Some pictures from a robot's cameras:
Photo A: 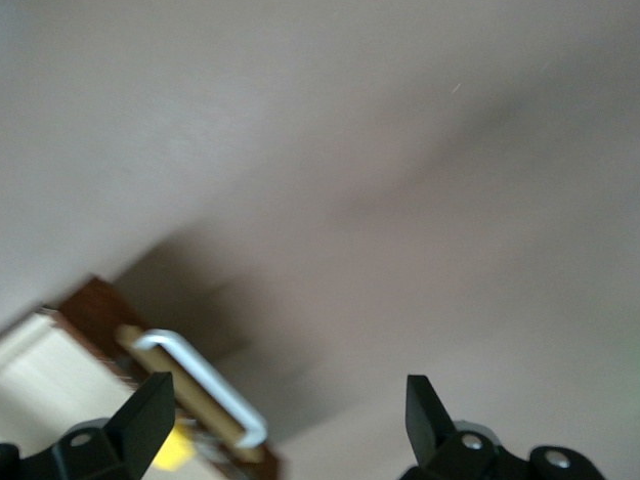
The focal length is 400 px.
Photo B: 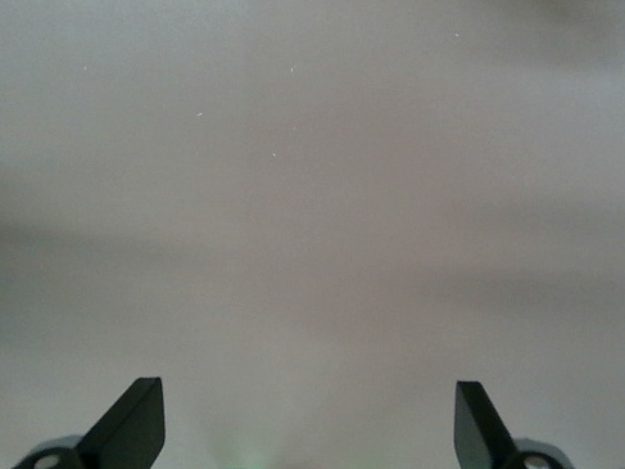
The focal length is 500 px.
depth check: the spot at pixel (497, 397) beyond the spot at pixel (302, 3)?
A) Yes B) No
A) Yes
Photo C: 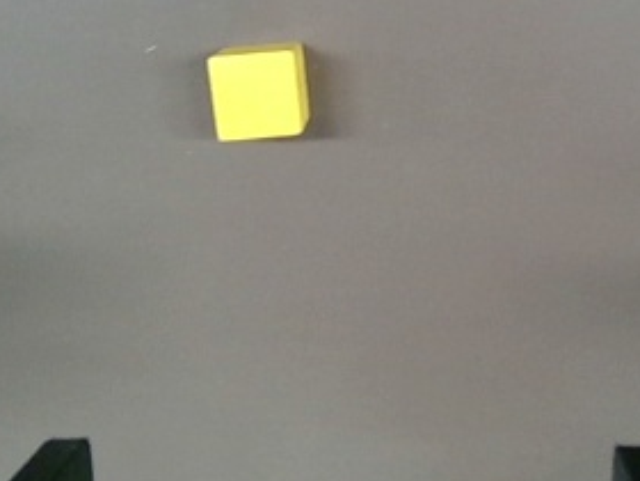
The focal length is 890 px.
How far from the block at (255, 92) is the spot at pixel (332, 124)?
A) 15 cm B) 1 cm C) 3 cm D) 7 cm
D) 7 cm
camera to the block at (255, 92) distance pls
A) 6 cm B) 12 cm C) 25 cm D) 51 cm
D) 51 cm
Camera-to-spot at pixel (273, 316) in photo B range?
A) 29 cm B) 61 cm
B) 61 cm
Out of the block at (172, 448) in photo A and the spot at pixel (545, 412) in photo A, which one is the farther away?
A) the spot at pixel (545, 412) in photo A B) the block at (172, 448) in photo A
A) the spot at pixel (545, 412) in photo A
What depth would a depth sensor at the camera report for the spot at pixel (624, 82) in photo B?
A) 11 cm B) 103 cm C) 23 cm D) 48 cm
D) 48 cm
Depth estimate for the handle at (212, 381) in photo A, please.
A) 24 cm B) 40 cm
B) 40 cm
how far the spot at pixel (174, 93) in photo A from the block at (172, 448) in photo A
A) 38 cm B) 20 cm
A) 38 cm
